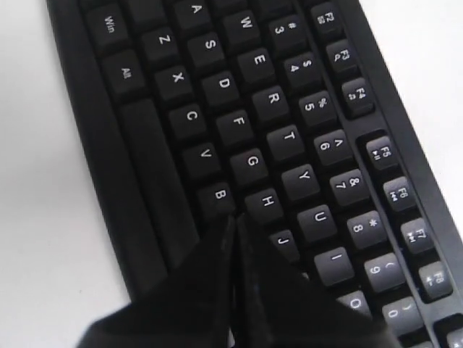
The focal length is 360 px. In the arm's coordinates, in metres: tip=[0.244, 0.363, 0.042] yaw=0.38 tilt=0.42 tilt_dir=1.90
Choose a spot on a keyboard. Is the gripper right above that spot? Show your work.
Keyboard: at (218, 108)
Going straight down, the gripper lands at: (230, 241)
Offset right in the image ≈ -0.006 m
Offset up in the image ≈ 0.060 m
Image right, in the arm's axes = (cos(yaw), sin(yaw)) = (cos(0.38), sin(0.38)) = (0.929, 0.371)
Image up, in the arm's axes = (-sin(yaw), cos(yaw)) = (-0.371, 0.929)
Move = offset right * image right + offset up * image up = -0.006 * (0.929, 0.371) + 0.060 * (-0.371, 0.929) = (-0.028, 0.054) m
Goal = tip + move = (0.244, 0.363) + (-0.028, 0.054) = (0.216, 0.417) m
Length of the move = sqrt((-0.028)^2 + 0.054^2) = 0.061 m
Lined up (within 0.02 m)? 0.061 >= 0.02, so no
